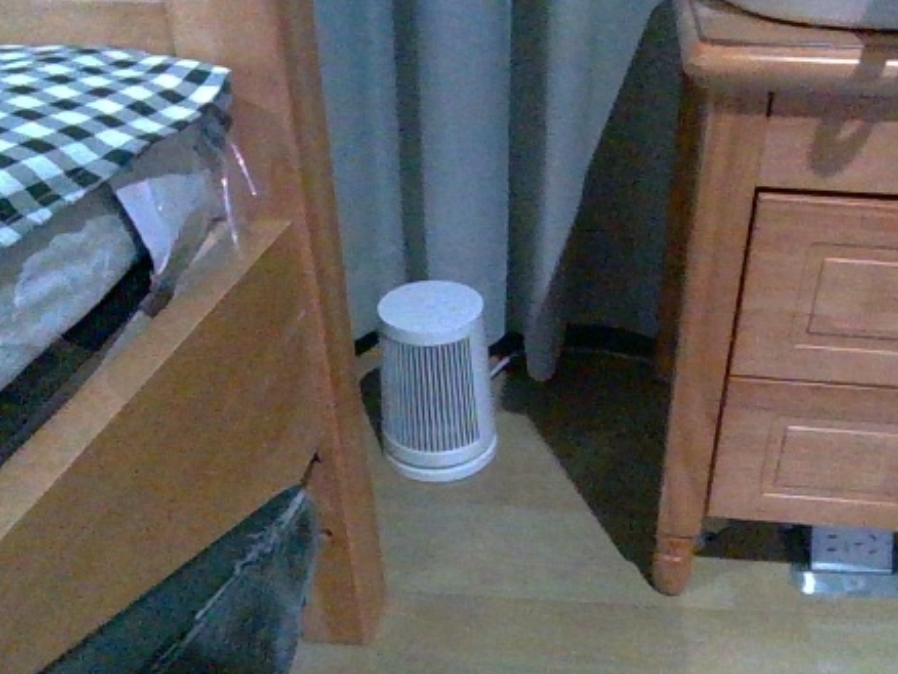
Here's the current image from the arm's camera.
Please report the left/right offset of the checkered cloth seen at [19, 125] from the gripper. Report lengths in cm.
left 23.6 cm

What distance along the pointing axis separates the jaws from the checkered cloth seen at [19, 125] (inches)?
10.3 in

